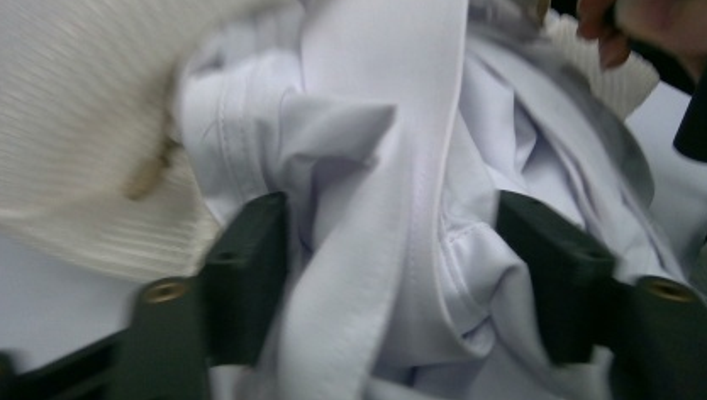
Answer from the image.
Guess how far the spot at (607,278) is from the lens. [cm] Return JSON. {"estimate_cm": 6.7}
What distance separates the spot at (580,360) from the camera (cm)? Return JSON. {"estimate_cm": 7.2}
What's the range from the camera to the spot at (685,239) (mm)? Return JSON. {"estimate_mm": 193}
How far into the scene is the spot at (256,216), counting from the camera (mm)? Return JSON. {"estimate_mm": 85}
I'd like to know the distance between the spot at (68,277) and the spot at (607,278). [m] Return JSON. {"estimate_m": 0.173}
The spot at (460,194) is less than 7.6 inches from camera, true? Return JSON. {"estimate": true}
